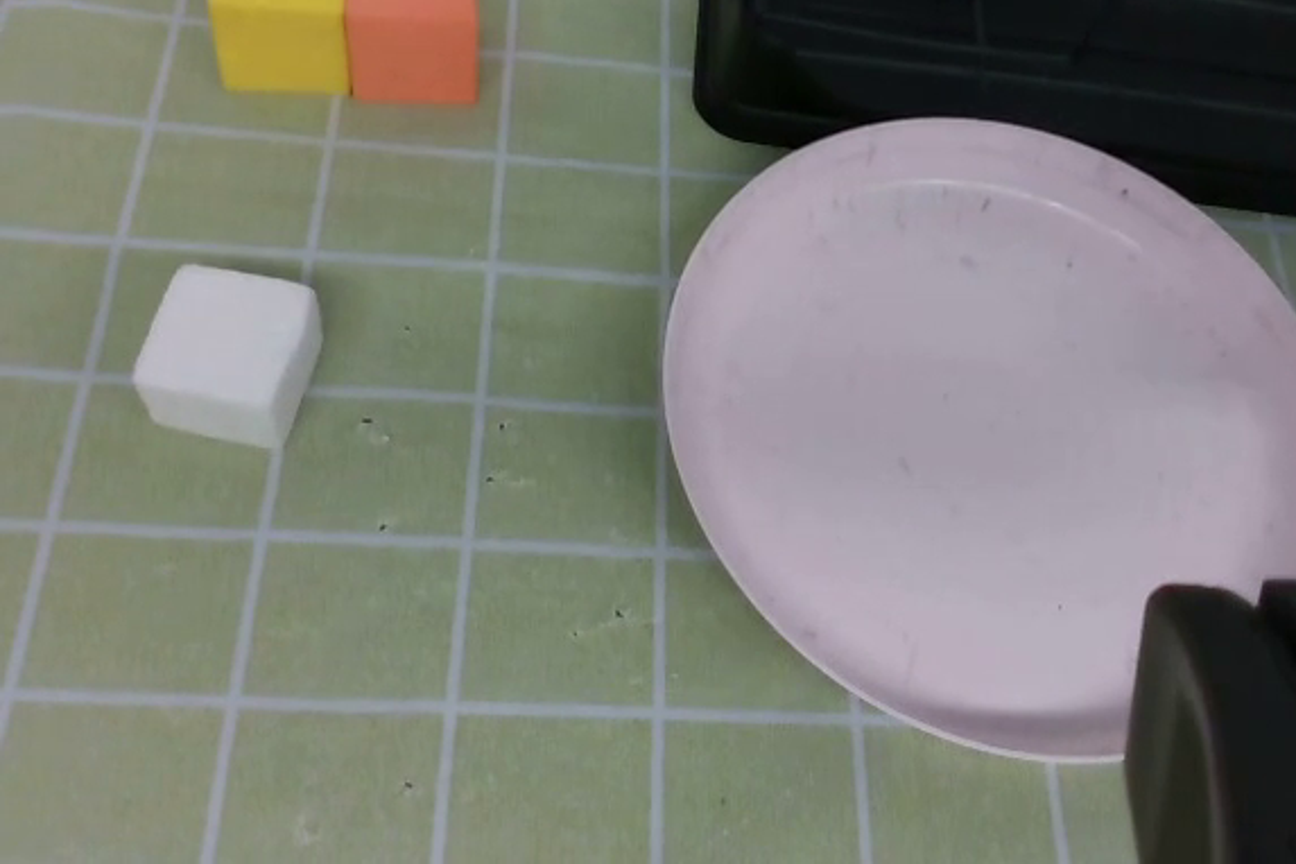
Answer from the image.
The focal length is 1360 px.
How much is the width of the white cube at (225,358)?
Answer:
Around 0.040 meters, I'd say.
